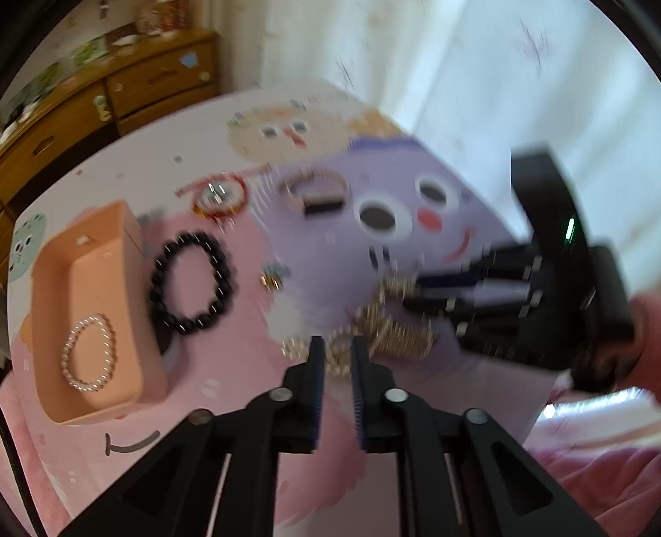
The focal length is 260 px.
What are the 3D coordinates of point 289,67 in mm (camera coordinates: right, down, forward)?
(-88, -426, 432)

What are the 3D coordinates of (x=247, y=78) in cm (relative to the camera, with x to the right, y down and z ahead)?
(-20.8, -47.9, 50.9)

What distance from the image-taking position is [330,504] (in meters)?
0.141

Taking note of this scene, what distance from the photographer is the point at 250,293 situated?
0.214 m

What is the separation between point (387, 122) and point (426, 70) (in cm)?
12.1

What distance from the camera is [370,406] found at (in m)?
0.069

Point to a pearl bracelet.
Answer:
[89,358]

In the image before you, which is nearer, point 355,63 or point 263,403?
point 263,403

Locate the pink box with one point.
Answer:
(84, 305)

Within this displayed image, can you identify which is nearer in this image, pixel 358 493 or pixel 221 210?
pixel 358 493

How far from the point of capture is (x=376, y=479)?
0.156m

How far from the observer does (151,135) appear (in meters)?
0.296

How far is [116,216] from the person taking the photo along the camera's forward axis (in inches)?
7.35

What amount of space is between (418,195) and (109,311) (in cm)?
36.5

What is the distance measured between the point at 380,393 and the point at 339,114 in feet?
1.376

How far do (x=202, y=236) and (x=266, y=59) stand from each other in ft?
1.497

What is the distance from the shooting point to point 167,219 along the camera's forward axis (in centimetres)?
23.4

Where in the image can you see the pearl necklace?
[334, 352]

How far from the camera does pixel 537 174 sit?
79 mm

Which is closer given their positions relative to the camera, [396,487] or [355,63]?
[396,487]
